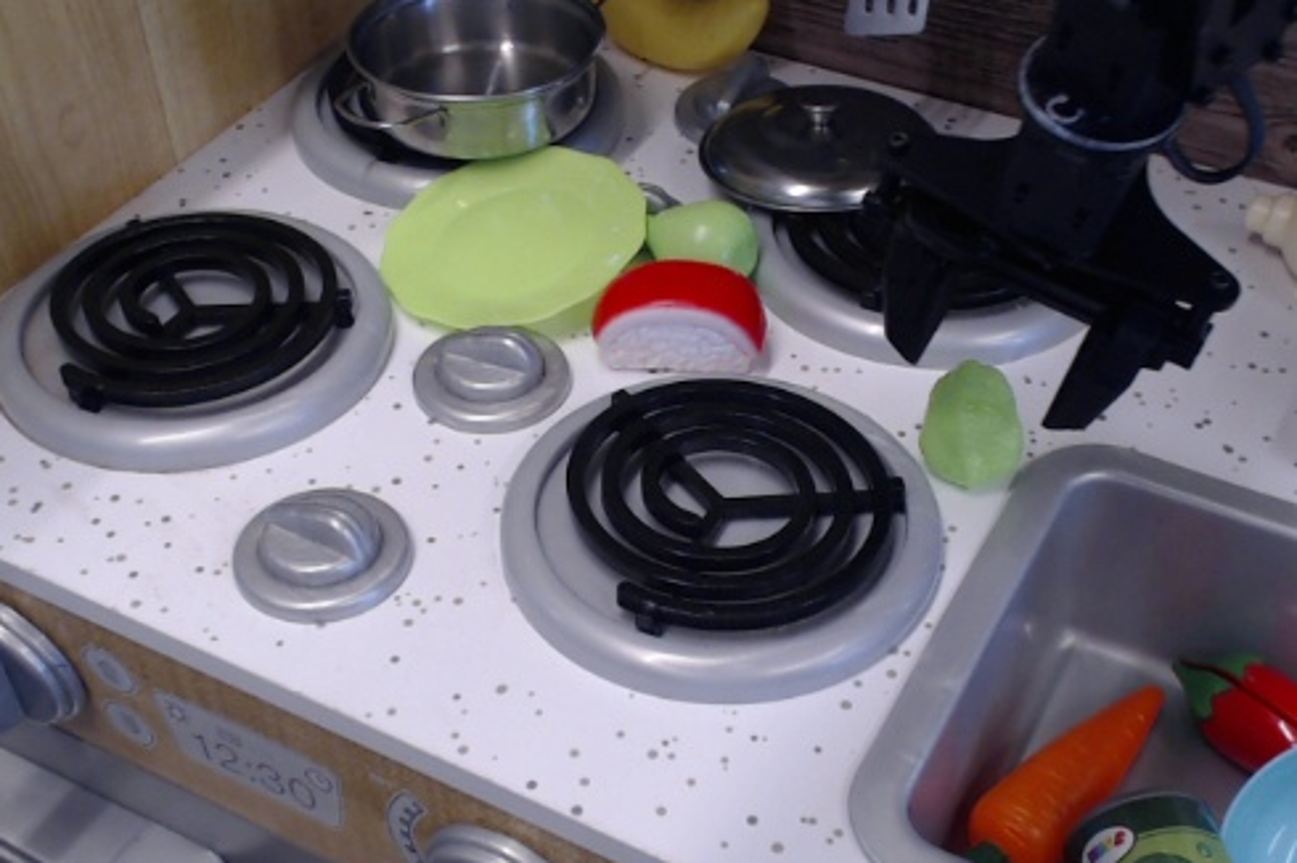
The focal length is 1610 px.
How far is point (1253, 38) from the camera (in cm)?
36.4
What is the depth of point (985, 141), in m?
0.436
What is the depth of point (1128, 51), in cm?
36.0
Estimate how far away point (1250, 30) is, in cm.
35.9
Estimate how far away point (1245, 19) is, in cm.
35.3
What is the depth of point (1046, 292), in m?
0.442
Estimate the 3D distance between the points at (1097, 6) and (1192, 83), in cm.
2.7
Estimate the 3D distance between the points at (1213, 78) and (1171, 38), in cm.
1.8
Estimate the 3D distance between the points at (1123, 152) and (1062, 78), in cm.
2.3
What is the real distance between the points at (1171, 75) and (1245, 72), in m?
0.021
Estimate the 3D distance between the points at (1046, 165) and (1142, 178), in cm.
4.8
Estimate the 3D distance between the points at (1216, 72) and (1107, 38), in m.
0.026
